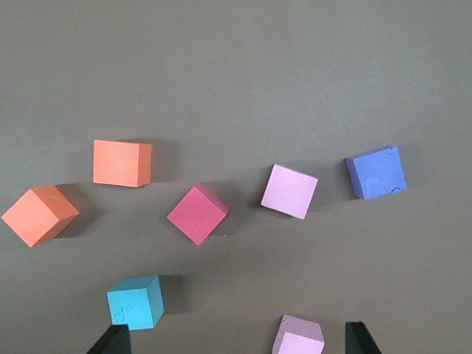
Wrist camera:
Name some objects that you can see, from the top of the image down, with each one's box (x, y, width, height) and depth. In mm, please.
- orange cube: [93, 140, 59, 47]; 498 mm
- blue cube: [346, 146, 61, 54]; 489 mm
- pink cube: [261, 164, 57, 55]; 497 mm
- pink cube: [167, 183, 61, 62]; 504 mm
- orange cube: [2, 186, 77, 61]; 509 mm
- blue cube: [107, 276, 57, 54]; 520 mm

